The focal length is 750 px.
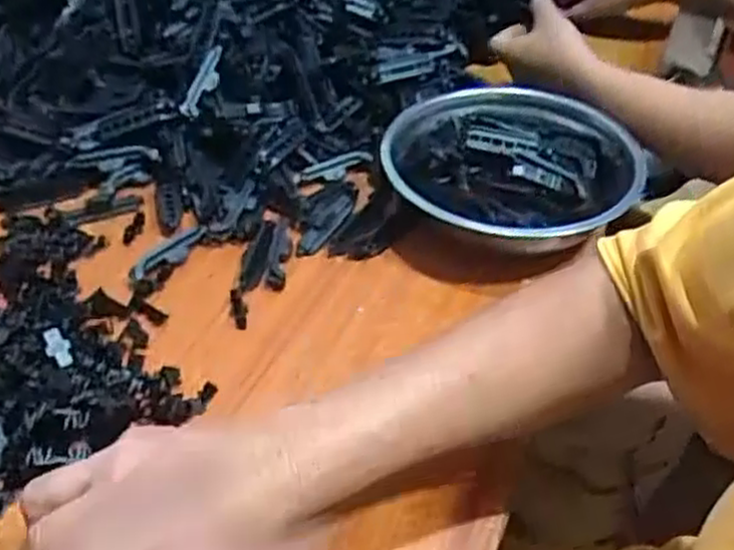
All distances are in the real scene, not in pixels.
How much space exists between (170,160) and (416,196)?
22.9cm

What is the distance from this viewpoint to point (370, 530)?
424 millimetres

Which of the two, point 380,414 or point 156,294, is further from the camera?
point 156,294

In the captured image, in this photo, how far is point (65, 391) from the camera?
0.480m

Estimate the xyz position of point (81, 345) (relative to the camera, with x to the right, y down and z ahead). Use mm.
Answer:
(-188, 47, 501)

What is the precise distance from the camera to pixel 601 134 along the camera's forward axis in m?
0.626

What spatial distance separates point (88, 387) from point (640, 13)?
79.2cm

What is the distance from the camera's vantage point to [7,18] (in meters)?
0.793

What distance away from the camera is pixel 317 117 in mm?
697

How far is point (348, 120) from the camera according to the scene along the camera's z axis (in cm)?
70.1

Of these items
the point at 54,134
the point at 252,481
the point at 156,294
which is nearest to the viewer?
the point at 252,481

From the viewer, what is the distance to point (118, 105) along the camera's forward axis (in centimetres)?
65.9

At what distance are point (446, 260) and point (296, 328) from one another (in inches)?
5.40

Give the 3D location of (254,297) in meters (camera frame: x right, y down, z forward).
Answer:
(-0.083, 0.017, 0.558)

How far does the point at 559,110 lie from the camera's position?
65.5 centimetres

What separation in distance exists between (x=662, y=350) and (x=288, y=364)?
245 mm

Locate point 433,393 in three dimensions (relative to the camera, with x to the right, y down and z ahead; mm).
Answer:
(34, 60, 379)

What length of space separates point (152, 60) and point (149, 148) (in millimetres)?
80

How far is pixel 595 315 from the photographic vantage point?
1.270 ft

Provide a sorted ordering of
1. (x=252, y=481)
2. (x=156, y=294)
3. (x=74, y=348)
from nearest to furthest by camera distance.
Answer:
(x=252, y=481), (x=74, y=348), (x=156, y=294)

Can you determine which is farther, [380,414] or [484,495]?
[484,495]

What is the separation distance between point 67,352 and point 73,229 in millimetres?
147

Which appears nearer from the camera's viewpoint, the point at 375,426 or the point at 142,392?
the point at 375,426
